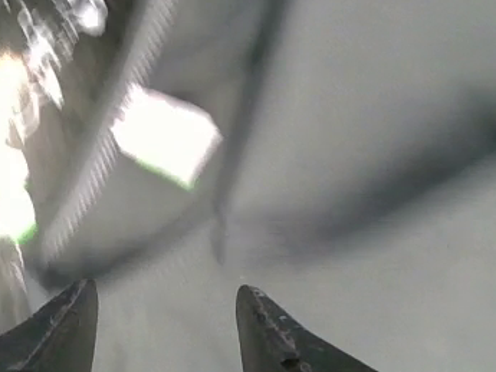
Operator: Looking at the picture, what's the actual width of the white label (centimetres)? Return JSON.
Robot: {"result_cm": 3.6}
